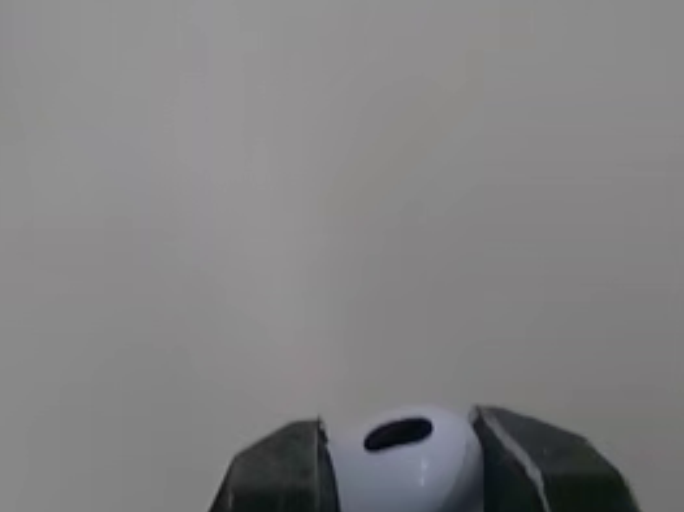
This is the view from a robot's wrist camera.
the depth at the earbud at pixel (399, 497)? That's 9.0 centimetres.
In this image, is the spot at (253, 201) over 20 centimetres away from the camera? No.
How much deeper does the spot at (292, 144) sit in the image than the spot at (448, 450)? 2.1 centimetres more distance.
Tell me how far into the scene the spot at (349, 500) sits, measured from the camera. Maybe 9.0 centimetres.
